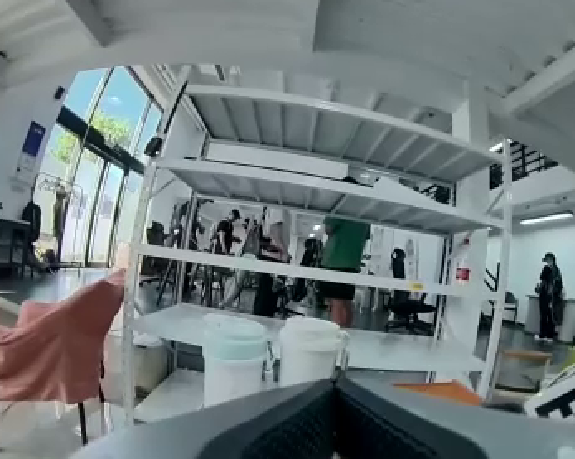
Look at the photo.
farther from camera (point (504, 264) vs point (227, 358)) ... point (504, 264)
shallower of point (274, 295) and point (411, 159) ... point (411, 159)
estimated depth of point (401, 211) (feet) ... 4.3
nearer item, point (507, 77) vs point (496, 125) ... point (507, 77)
